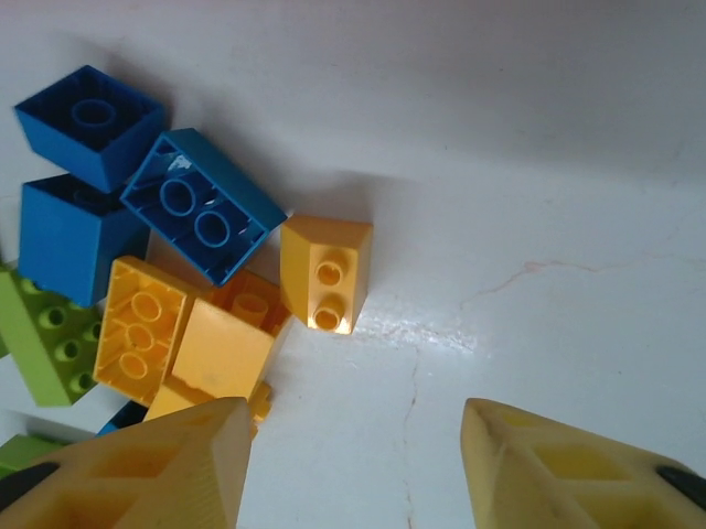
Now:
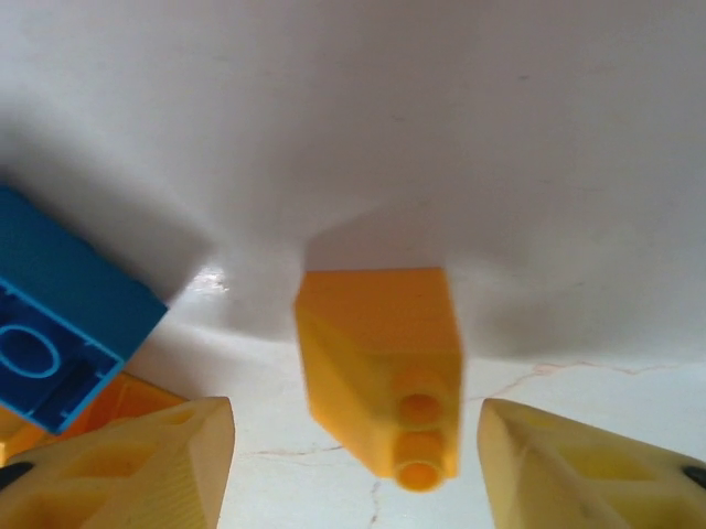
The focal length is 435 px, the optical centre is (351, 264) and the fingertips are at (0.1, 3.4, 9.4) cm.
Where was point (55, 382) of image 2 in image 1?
[223, 252]
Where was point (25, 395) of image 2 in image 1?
[207, 259]
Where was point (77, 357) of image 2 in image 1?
[241, 231]
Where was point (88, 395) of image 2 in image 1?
[243, 256]
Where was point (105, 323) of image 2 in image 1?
[258, 211]
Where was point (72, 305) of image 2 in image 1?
[242, 199]
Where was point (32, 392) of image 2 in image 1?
[211, 258]
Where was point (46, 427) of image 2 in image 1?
[214, 281]
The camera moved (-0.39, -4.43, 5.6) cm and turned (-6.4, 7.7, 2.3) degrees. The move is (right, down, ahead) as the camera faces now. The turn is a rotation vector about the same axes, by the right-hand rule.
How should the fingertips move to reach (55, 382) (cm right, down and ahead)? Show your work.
Match in image 1: (223, 252)
Lens distortion: small
With the camera's turn undone = (223, 252) rotated by (6.4, -7.7, -2.3) degrees = (153, 208)
Disparity in y = 208 - 382 = -174 px
Pixels from centre = 208 - 264 = -56 px
Depth = (focal length * move down - pixels from centre * move ahead) / disparity = (435 * (-4.43) - (-56) * 5.6) / (-174) = (-1927.05 - (-313.6)) / (-174) = -1613.45 / (-174) = 9.3 cm
Right of the camera = (x - centre x) * depth / focal length = (55 - 351) * 9.3 / 435 = -6.3 cm
Down from the camera = (y - centre y) * depth / focal length = (382 - 264) * 9.3 / 435 = 2.5 cm
From the fingertips = (right, down, depth) - fingertips = (-6.3, 2.5, 9.3) - (0.1, 3.4, 9.4) = (-6.4, -0.9, -0.1) cm
Between the fingers? no
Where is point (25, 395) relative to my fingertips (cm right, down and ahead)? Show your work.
Match in image 1: (207, 259)
Lens distortion: small
With the camera's turn undone = (207, 259) rotated by (6.4, -7.7, -2.3) degrees = (136, 216)
Disparity in y = 216 - 395 = -179 px
Pixels from centre = 216 - 264 = -48 px
Depth = (focal length * move down - pixels from centre * move ahead) / disparity = (435 * (-4.43) - (-48) * 5.6) / (-179) = (-1927.05 - (-268.8)) / (-179) = -1658.25 / (-179) = 9.3 cm
Right of the camera = (x - centre x) * depth / focal length = (25 - 351) * 9.3 / 435 = -7.0 cm
Down from the camera = (y - centre y) * depth / focal length = (395 - 264) * 9.3 / 435 = 2.8 cm
From the fingertips = (right, down, depth) - fingertips = (-7.0, 2.8, 9.3) - (0.1, 3.4, 9.4) = (-7.1, -0.6, -0.1) cm
Between the fingers? no
